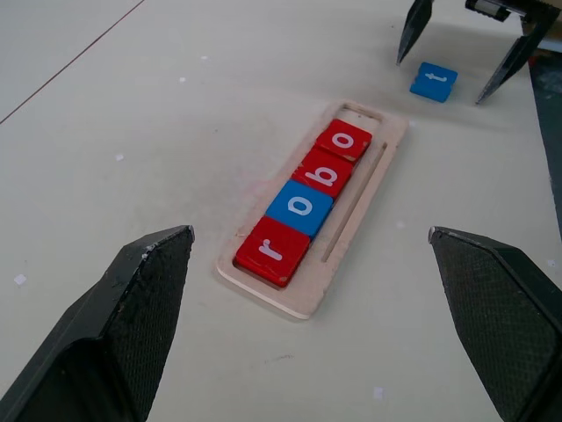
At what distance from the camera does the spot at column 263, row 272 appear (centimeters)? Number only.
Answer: 17.9
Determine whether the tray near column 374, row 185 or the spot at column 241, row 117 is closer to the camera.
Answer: tray near column 374, row 185
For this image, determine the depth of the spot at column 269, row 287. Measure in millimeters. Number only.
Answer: 179
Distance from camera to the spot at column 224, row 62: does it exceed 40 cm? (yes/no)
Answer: no
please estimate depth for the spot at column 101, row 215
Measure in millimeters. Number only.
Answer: 202
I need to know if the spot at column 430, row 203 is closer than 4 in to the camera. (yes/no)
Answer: no
